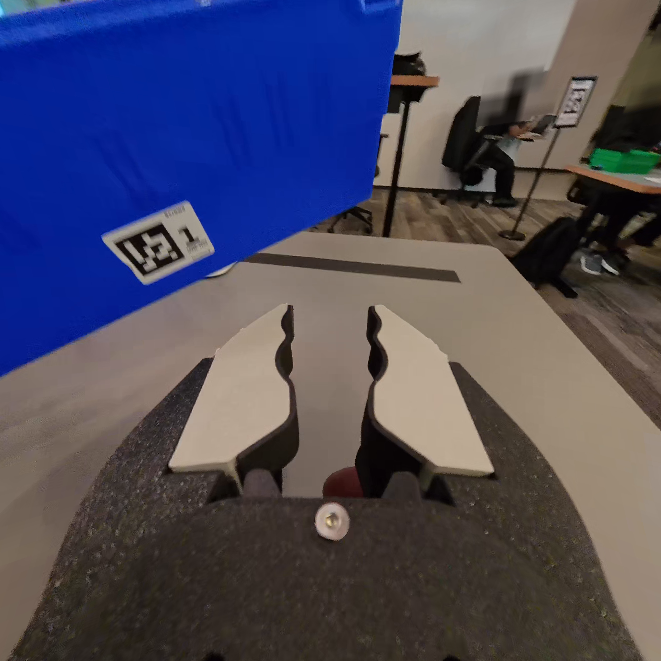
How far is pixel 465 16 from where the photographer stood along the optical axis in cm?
308.8

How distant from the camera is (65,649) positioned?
0.119 feet

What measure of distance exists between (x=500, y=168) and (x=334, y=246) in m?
3.882

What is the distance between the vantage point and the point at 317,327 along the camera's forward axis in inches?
14.32

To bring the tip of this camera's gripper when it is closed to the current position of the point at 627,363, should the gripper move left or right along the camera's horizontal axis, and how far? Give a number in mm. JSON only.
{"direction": "right", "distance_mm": 1476}

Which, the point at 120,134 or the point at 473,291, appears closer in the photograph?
the point at 120,134

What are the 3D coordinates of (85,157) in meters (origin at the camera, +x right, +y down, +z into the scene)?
(-0.086, -0.060, 0.097)

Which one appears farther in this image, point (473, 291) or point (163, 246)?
point (473, 291)

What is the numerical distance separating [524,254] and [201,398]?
2640 mm

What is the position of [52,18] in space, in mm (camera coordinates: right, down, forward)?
(-76, -85, 75)

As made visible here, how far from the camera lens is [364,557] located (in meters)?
0.045

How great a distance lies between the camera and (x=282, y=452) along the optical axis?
0.072 metres

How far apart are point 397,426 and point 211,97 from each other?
0.437ft

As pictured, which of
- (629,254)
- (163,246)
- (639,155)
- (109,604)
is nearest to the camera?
(109,604)

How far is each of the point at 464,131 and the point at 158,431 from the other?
427.8 cm

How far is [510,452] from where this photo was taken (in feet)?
0.213

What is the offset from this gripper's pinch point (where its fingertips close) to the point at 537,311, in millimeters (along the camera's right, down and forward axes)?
(306, -18, 266)

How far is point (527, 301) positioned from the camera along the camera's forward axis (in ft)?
1.410

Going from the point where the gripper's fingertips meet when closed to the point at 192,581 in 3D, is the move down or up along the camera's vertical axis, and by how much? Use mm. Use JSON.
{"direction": "down", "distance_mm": 49}

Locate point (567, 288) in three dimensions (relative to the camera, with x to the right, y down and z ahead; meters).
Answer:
(1.613, -0.285, 1.887)

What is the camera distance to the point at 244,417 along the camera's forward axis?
0.072 m

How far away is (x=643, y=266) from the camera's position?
2329mm

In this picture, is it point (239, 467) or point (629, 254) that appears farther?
point (629, 254)

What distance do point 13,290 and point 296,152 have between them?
0.445ft

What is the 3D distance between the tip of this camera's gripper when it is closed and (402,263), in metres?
0.426

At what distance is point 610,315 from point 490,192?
10.034ft

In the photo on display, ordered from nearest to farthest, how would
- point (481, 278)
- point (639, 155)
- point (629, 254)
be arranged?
point (481, 278), point (639, 155), point (629, 254)
